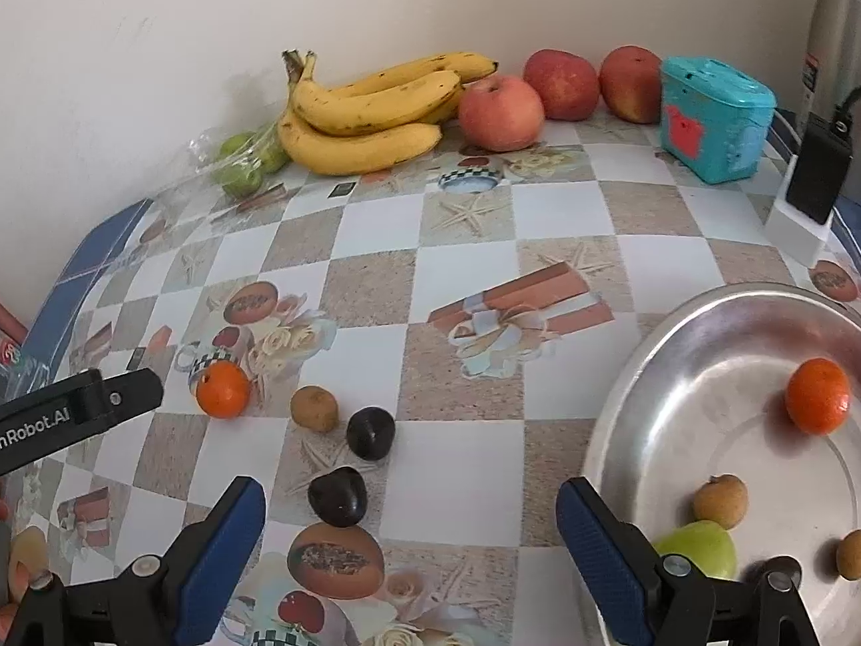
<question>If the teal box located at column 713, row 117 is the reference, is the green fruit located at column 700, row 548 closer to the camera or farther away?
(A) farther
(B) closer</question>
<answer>(B)</answer>
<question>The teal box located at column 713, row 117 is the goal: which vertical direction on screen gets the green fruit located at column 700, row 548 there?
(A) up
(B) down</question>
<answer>(A)</answer>
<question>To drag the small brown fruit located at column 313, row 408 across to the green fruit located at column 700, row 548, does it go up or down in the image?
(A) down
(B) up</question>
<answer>(A)</answer>
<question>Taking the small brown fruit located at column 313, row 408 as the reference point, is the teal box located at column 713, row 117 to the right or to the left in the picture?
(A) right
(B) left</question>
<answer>(A)</answer>
